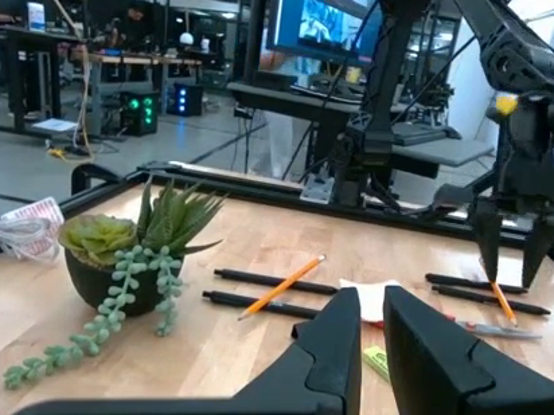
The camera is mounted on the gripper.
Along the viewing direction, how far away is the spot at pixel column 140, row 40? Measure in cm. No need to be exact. 407
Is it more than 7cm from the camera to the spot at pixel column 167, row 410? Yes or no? no
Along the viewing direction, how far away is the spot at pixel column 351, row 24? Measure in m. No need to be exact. 1.52
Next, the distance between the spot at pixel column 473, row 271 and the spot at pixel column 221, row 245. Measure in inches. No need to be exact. 14
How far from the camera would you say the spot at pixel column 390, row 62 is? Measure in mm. 668
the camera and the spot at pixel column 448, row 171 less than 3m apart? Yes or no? yes
